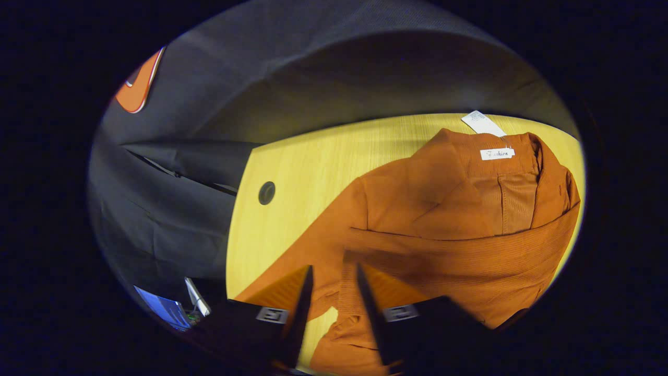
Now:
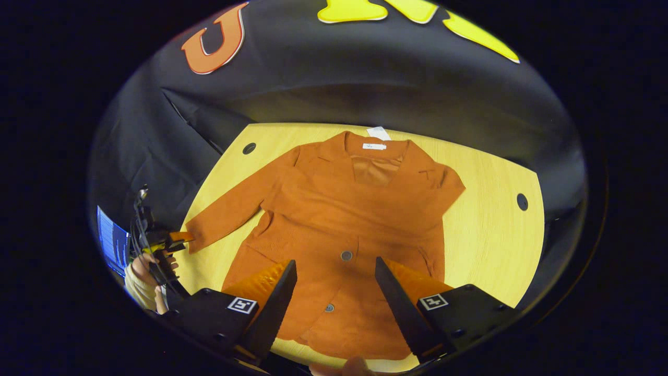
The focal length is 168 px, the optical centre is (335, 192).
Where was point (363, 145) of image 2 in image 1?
[481, 154]
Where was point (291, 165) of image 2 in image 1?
[361, 227]
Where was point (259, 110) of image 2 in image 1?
[255, 124]
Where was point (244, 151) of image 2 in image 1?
[261, 199]
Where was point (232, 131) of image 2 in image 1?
[235, 165]
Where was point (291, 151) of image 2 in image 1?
[347, 194]
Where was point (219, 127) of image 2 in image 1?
[215, 164]
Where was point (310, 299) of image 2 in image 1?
out of view
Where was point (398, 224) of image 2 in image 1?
out of view
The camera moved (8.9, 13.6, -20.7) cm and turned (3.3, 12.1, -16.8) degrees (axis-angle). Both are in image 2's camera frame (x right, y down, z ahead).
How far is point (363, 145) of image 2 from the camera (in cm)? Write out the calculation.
Match in image 1: (481, 154)
Lens distortion: too large to triangulate
Depth ≈ 40.4 cm
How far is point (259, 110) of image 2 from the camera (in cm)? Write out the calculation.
Match in image 1: (255, 124)
Lens distortion: too large to triangulate
Depth ≈ 45.2 cm
